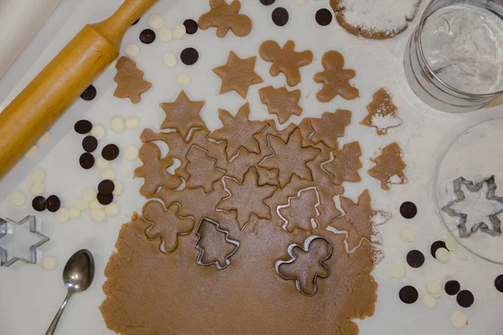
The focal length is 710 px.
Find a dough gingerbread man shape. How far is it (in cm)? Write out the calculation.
Location: (285, 59)
Opposite edges: (260, 46), (299, 67)
Span in pixels = sqrt((299 - 260)^2 + (67 - 46)^2) = 44 px
Actual span ≈ 4.6 cm
Distance from the camera = focal length * actual span / span in pixels = 710 * 4.6 / 44 = 74.2 cm
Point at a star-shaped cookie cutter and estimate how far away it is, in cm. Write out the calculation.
Location: (464, 215)
Opposite edges: (462, 177), (483, 232)
Span in pixels = sqrt((483 - 462)^2 + (232 - 177)^2) = 59 px
Actual span ≈ 5.9 cm
Distance from the camera = focal length * actual span / span in pixels = 710 * 5.9 / 59 = 71.0 cm
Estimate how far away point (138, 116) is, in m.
0.73
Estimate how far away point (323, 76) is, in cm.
72.3
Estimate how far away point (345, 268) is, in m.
0.71
